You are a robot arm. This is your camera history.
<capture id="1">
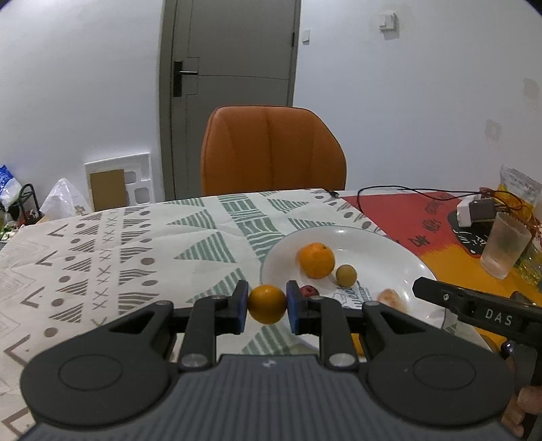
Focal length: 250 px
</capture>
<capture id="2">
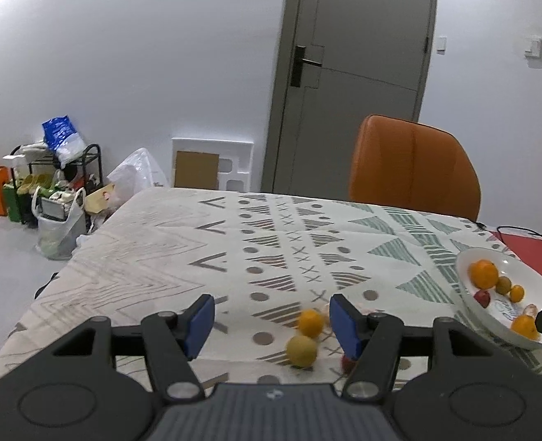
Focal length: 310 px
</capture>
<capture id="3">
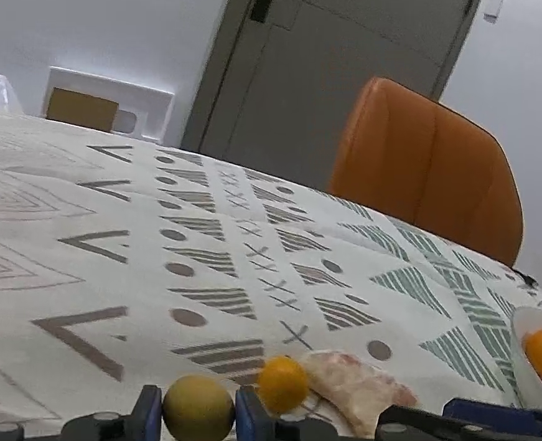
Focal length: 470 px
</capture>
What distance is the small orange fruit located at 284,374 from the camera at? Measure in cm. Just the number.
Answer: 20.5
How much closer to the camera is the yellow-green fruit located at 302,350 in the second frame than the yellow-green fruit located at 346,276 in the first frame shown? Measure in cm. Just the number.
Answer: 4.4
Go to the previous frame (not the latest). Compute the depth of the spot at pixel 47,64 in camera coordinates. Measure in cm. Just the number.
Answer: 133.2
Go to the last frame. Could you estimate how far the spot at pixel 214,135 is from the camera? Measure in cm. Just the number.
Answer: 168.7
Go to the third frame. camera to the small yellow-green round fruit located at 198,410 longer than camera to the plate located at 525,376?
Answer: Nope.
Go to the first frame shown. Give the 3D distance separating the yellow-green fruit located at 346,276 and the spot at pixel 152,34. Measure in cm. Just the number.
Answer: 163.2
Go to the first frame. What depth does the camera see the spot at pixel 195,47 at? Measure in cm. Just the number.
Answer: 120.1
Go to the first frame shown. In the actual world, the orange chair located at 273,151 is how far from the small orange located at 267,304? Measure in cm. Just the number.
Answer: 69.4
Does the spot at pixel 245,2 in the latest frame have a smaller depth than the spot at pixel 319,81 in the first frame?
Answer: Nope.
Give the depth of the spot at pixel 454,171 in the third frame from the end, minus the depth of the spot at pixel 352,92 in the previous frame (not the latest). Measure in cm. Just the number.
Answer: -91.4
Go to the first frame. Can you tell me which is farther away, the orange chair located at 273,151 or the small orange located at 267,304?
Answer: orange chair
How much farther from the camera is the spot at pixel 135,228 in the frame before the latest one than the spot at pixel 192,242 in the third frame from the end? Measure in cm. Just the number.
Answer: 5.6
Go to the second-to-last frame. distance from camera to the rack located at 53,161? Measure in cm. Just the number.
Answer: 147.0
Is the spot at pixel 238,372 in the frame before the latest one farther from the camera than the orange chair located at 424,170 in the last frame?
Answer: Nope.
